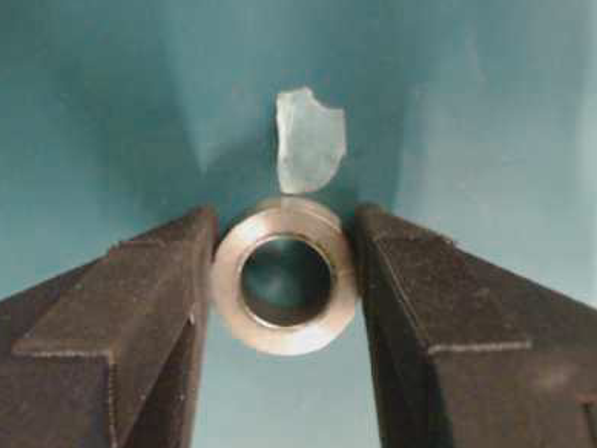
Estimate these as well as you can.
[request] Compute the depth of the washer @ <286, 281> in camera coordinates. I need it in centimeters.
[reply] Estimated at 15.2 centimeters.
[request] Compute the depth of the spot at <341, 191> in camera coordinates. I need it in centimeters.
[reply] Estimated at 14.8 centimeters.
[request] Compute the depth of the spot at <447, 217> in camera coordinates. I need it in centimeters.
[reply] Estimated at 14.9 centimeters.
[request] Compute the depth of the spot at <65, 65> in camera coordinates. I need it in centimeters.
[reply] Estimated at 14.3 centimeters.
